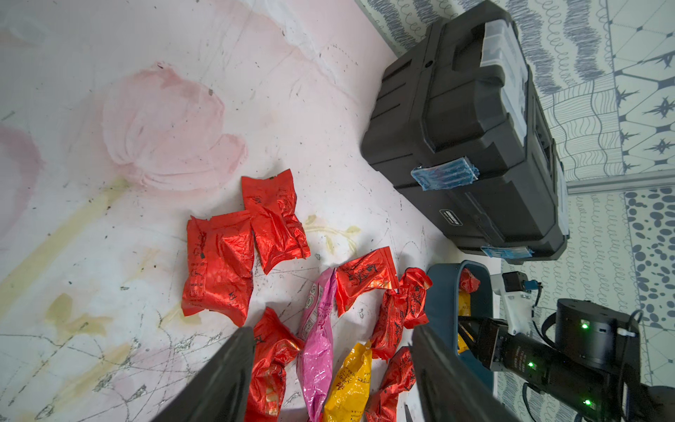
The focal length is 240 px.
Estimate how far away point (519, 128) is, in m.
0.272
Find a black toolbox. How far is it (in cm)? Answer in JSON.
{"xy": [441, 117], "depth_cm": 26.1}
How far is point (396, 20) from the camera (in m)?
0.439
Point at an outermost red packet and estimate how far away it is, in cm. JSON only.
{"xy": [399, 375], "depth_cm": 33.7}
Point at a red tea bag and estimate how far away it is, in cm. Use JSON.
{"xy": [277, 345], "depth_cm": 22.3}
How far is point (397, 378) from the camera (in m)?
0.338
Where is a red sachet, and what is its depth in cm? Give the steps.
Position in the image: (219, 283)
Opposite edges: (188, 265), (252, 269)
Span in the image = sqrt((252 - 188)^2 + (269 - 265)^2) = 64 px
Physical span ≈ 5.3 cm
Distance from the camera = focal length * physical span / span in the image = 240 * 5.3 / 64 = 19.9 cm
